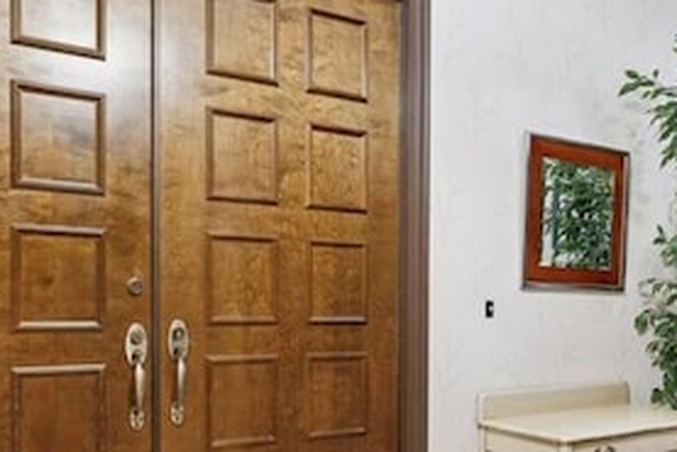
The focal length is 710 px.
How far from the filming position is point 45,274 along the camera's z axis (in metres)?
2.16

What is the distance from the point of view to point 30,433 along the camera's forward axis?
2081mm

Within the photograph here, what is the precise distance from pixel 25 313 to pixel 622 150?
259 cm

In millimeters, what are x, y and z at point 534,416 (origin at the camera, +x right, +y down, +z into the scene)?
(816, 794, 2823)

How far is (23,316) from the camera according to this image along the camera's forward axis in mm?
2117

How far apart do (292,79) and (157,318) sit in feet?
3.15

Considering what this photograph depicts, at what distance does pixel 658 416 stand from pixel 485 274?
3.10ft

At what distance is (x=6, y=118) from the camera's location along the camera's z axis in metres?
2.16

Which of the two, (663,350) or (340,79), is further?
(663,350)

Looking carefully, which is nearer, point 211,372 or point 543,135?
point 211,372

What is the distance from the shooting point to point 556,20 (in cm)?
318

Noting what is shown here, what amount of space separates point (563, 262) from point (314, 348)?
1.22 m

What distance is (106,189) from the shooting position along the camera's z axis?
7.42ft

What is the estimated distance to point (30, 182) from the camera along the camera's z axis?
85.3 inches

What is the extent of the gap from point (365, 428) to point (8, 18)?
1.73 m

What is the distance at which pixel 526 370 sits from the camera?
2905 mm

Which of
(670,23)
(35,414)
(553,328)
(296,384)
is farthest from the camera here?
(670,23)

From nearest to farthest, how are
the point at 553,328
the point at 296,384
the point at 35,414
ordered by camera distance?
the point at 35,414 → the point at 296,384 → the point at 553,328

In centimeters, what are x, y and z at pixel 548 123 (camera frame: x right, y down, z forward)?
(91, -43, 310)

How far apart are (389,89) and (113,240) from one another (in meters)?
1.18

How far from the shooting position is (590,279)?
3.13m

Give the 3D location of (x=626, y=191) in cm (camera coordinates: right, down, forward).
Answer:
(136, -15, 330)

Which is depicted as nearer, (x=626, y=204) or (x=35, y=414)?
(x=35, y=414)
